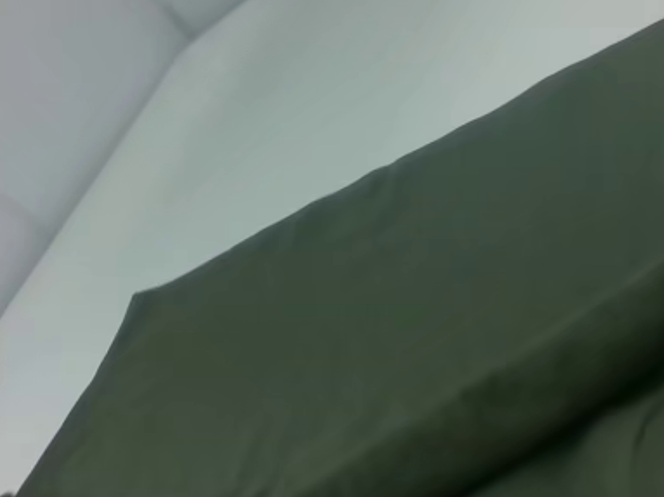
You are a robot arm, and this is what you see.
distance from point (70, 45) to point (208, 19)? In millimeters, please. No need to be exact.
187 mm
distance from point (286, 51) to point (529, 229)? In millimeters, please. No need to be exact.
580 mm
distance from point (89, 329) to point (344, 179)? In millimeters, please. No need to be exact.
289 mm
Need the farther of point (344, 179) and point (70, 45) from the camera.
point (70, 45)
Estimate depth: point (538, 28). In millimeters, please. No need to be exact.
599 mm
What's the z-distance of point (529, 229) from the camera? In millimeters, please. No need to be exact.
450 mm
